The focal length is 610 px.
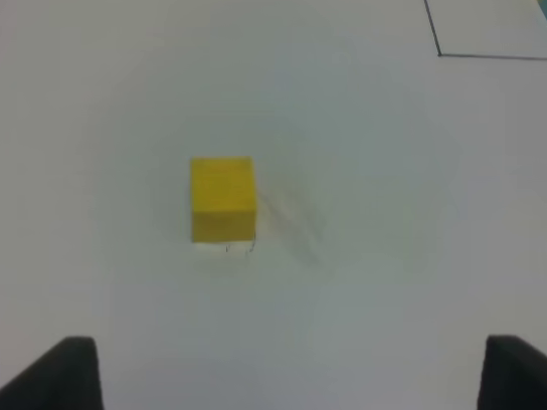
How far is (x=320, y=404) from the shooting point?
13.45 inches

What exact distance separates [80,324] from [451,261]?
9.06 inches

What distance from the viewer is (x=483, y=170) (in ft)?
1.416

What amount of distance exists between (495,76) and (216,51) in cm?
21.7

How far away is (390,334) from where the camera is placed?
36.6cm

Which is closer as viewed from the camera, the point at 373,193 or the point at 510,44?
the point at 373,193

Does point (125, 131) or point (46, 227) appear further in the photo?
point (125, 131)

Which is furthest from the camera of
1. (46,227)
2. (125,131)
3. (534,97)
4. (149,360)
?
(534,97)

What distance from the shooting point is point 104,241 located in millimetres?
380

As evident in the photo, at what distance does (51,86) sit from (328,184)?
0.208 meters

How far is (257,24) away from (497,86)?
19.2cm

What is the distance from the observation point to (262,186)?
410mm

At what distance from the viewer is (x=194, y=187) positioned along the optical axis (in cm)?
36.1

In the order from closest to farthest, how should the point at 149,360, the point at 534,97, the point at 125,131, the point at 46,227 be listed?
the point at 149,360 < the point at 46,227 < the point at 125,131 < the point at 534,97

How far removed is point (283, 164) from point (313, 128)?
39mm

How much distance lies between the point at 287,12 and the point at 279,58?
5.1cm

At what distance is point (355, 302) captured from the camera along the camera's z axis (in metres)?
0.374

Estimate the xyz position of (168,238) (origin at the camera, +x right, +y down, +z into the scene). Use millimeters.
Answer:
(-66, 21, 385)

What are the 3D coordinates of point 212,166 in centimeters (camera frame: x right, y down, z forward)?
(-3.7, -2.3, 37.0)

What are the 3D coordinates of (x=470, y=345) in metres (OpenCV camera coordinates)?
(0.116, 0.083, 0.366)

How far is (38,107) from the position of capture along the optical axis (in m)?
0.427

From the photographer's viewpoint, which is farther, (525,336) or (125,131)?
(125,131)

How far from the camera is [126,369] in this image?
1.124 feet
